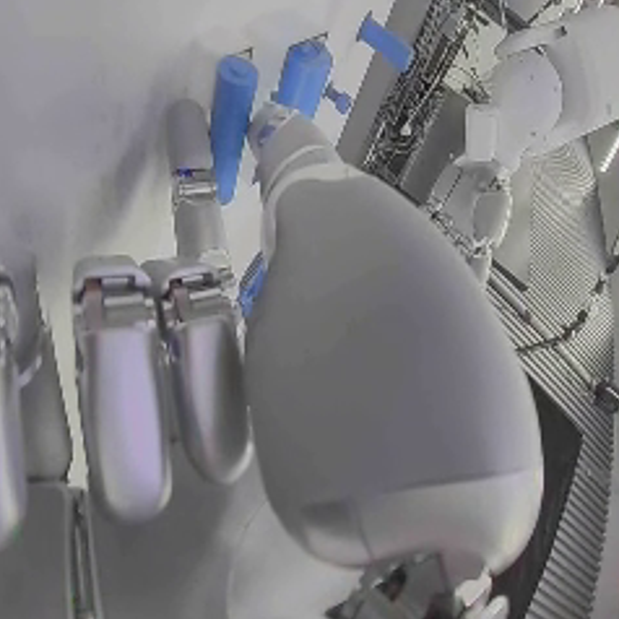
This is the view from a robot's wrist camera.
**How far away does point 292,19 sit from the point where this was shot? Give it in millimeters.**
150

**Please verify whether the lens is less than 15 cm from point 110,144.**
yep

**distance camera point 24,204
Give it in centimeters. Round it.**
8

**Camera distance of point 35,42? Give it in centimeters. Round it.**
6

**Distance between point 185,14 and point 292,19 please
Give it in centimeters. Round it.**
8

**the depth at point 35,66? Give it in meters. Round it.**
0.06

